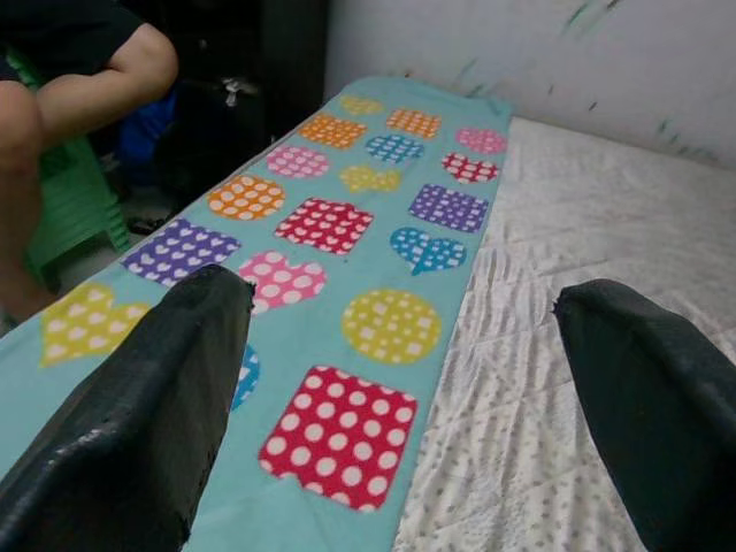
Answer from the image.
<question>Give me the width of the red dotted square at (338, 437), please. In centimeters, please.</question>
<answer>Around 13.0 cm</answer>
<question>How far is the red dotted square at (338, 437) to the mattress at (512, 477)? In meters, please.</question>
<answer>Around 0.181 m</answer>
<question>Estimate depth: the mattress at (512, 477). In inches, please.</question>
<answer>Around 18.8 in</answer>
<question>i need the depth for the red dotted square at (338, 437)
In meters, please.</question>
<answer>Around 0.485 m</answer>
